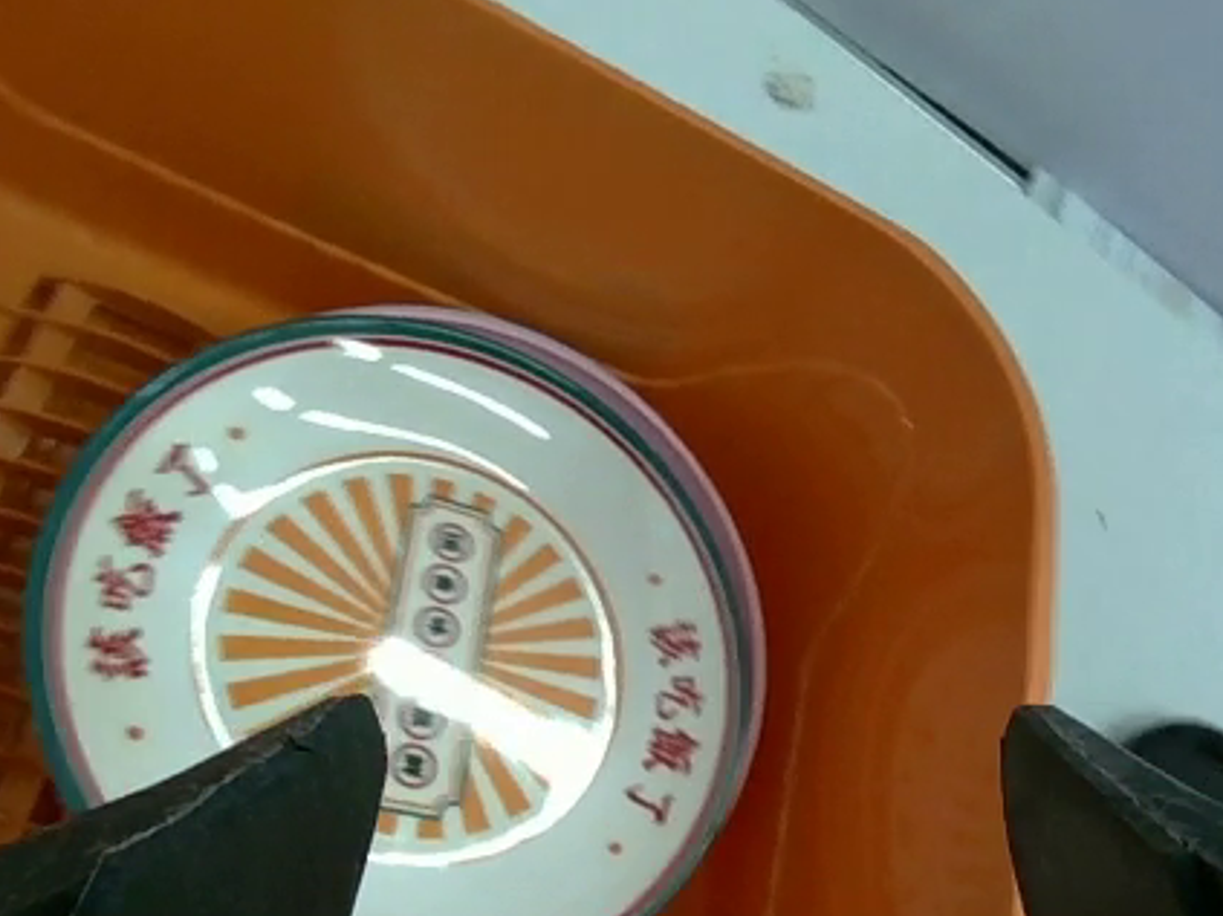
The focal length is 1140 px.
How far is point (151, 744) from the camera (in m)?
0.274
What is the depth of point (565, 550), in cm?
34.8
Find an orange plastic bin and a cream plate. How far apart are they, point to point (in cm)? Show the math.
Orange plastic bin: at (134, 128), depth ≈ 32.4 cm
Cream plate: at (322, 515), depth ≈ 31.6 cm
Gap in the image plane ≈ 12.6 cm
Depth gap = 32.4 - 31.6 = 0.8 cm
Total distance = sqrt(gap in the image plane^2 + depth gap^2) = sqrt(12.6^2 + 0.8^2) = 12.6 cm
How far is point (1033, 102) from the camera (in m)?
0.631
